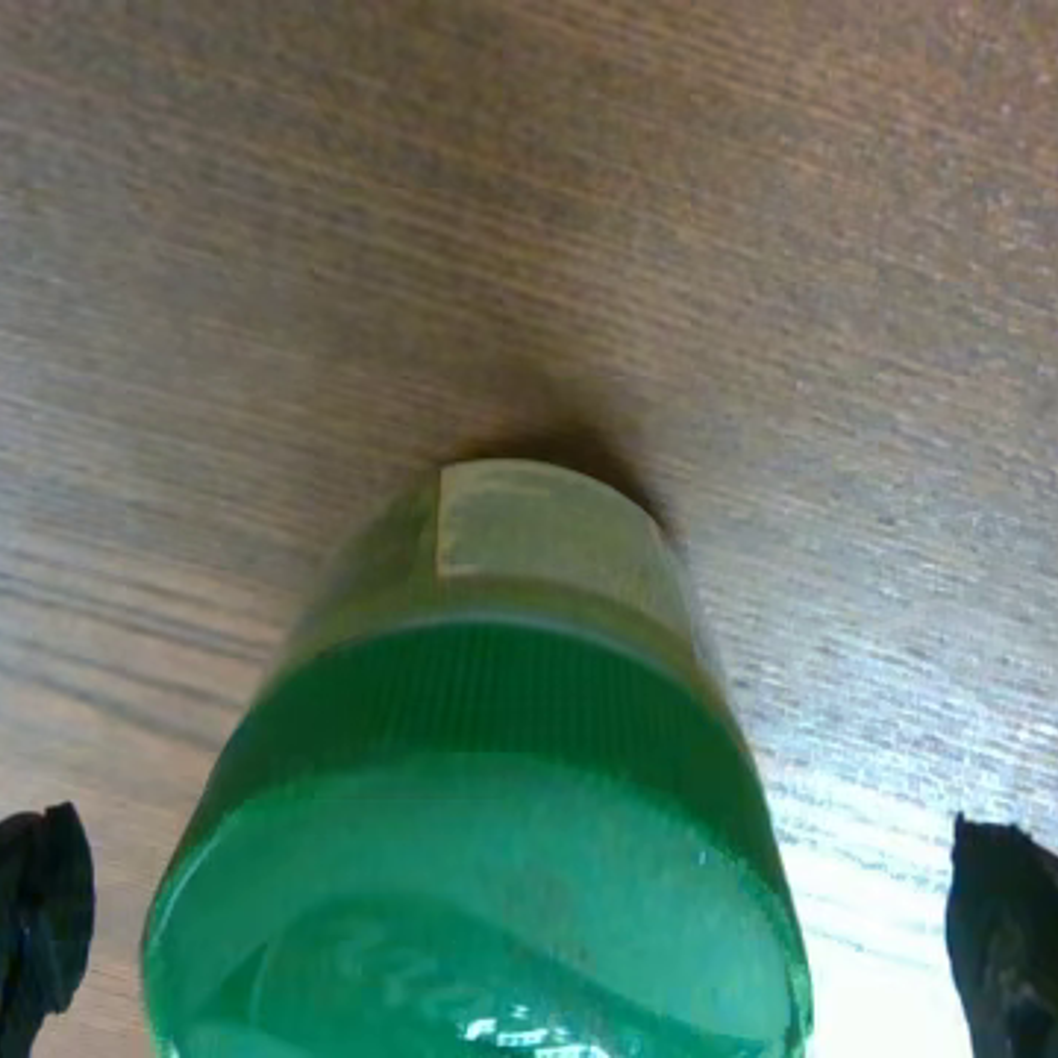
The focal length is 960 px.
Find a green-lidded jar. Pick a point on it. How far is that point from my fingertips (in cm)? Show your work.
Where the fingertips would meet: pixel (492, 876), depth ≈ 9.5 cm
Green-lidded jar: pixel (474, 880), depth ≈ 8.2 cm
Forward = object depth − fingertip depth = 8.2 − 9.5 = -1.3 cm
Right of the fingertips ≈ -0.1 cm
Down from the fingertips ≈ -0.4 cm
Straight-line distance = √(forward² + right² + down²) = √((-1.3)² + (-0.1)² + (-0.4)²) = 1.4 cm
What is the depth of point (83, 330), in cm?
15.4
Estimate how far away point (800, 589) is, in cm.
16.4
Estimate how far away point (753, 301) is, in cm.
14.8
